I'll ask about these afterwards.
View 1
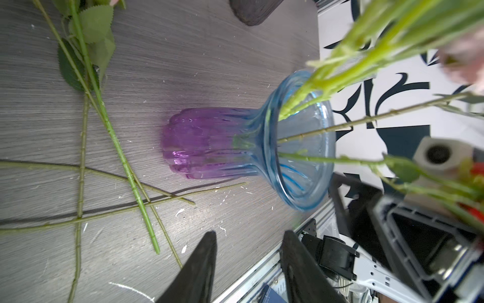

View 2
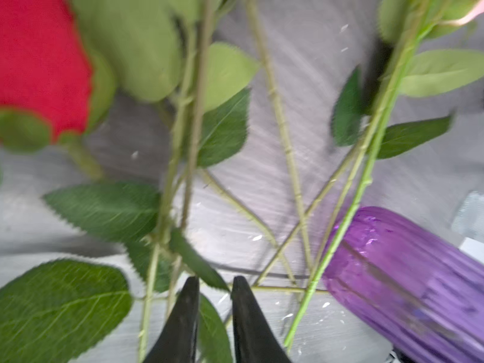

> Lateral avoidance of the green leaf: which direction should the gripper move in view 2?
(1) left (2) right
1
